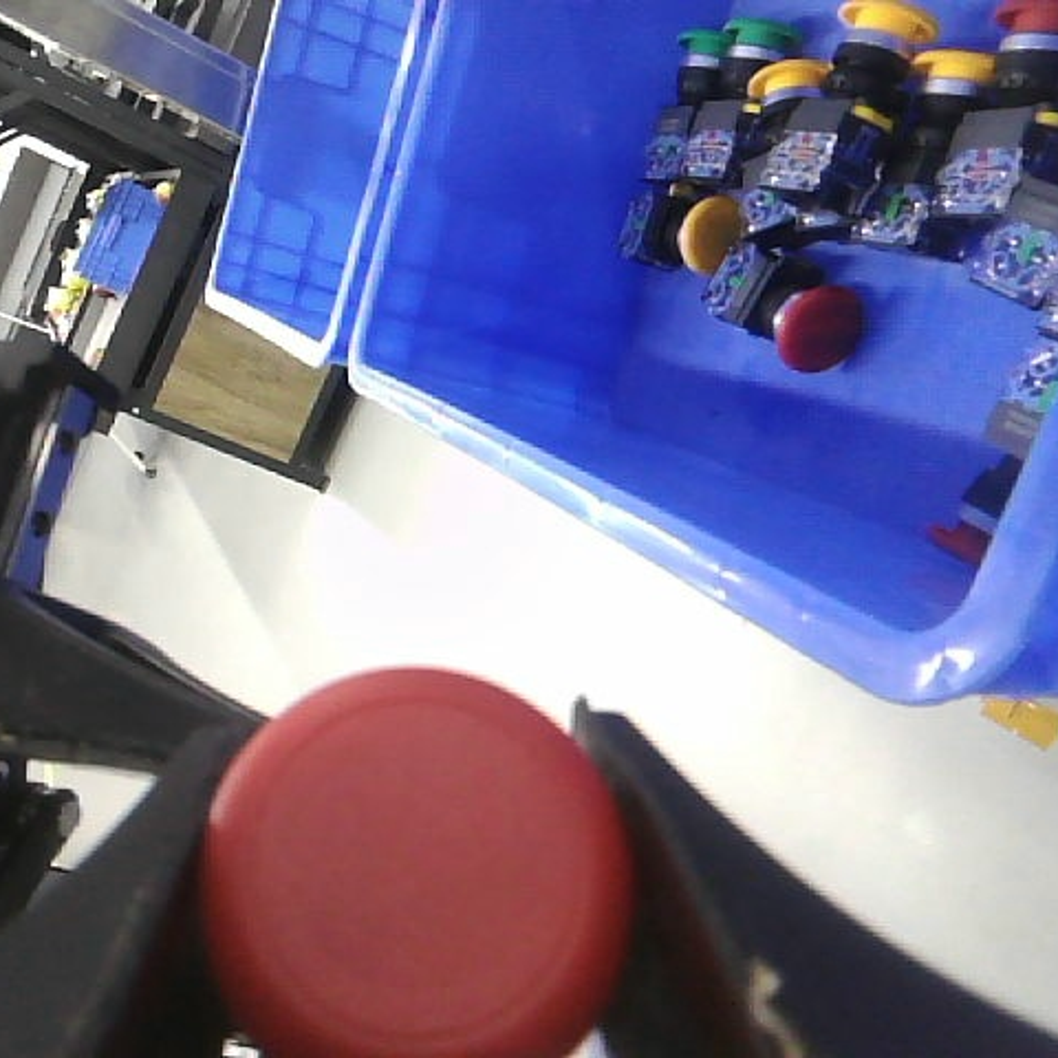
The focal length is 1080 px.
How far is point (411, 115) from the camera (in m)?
0.557
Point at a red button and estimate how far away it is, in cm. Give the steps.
Location: (419, 860)
Endpoints: (203, 864), (631, 864)
Size in the image = 631 - 203 = 428 px
Actual size ~ 3.6 cm
Depth = focal length * actual size / size in the image = 1080 * 3.6 / 428 = 9.1 cm
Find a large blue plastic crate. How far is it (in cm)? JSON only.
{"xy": [576, 364], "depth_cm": 60.4}
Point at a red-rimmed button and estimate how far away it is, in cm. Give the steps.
Location: (821, 325)
Endpoints: (819, 287), (819, 371)
Size in the image = 371 - 287 = 84 px
Actual size ~ 3.5 cm
Depth = focal length * actual size / size in the image = 1080 * 3.5 / 84 = 45.0 cm
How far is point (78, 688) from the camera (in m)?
0.155
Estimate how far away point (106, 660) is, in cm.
15.7
